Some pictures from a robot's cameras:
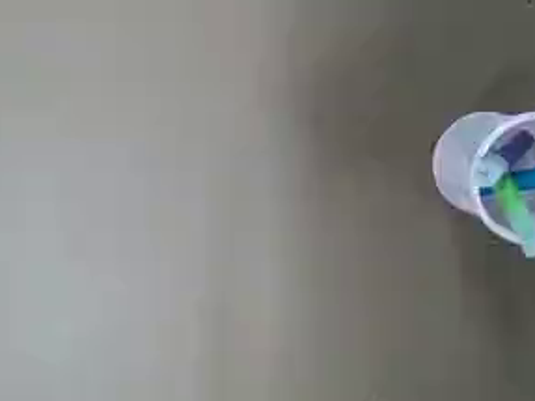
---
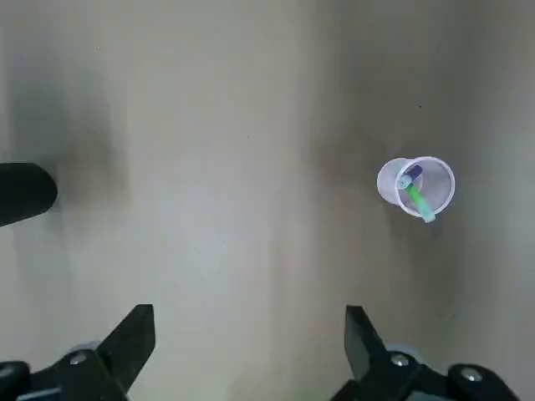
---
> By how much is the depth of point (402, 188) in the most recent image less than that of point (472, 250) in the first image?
9.7cm
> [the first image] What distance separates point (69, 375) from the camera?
~59.4cm
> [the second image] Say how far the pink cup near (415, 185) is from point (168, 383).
~59.7cm
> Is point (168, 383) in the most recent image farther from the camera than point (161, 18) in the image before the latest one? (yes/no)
Yes
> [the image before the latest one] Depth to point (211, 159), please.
~57.6cm
